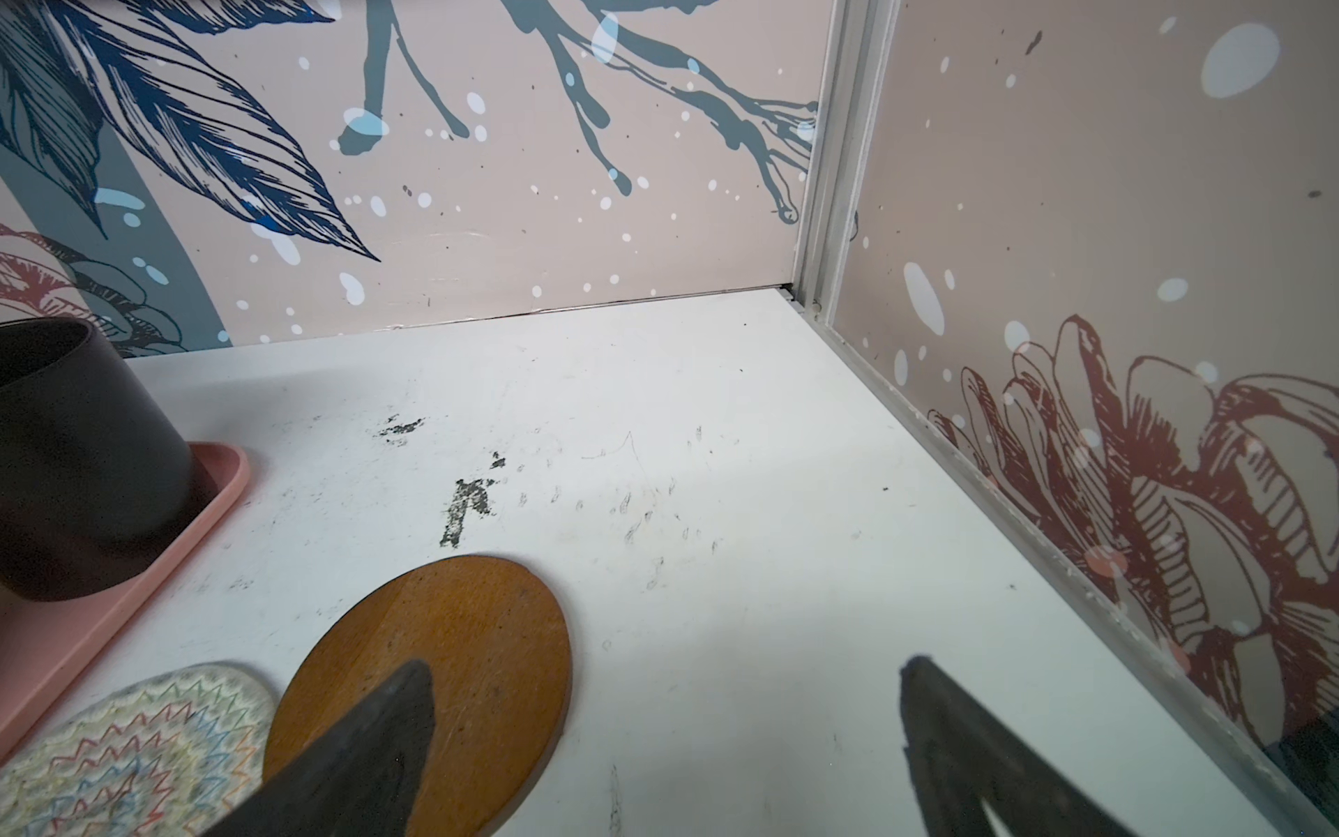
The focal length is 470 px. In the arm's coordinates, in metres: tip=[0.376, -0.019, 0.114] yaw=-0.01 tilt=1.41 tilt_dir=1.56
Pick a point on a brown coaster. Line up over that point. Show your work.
Brown coaster: pixel (464, 637)
Spot straight below the gripper: below the image
Error right in the image ≈ -0.085 m
Error up in the image ≈ 0.064 m
Image right, in the arm's axes = (cos(yaw), sin(yaw)) = (cos(-0.01), sin(-0.01)) = (1.000, -0.010)
Image up, in the arm's axes = (-sin(yaw), cos(yaw)) = (0.010, 1.000)
Move = error right · image right + error up · image up = -0.085 · (1.000, -0.010) + 0.064 · (0.010, 1.000) = (-0.084, 0.065) m
Goal = tip + move = (0.376, -0.019) + (-0.084, 0.065) = (0.292, 0.046) m
Length of the move = √((-0.084)² + 0.065²) = 0.106 m
Lined up before the move (within 0.02 m)? 0.106 ≥ 0.02, so no
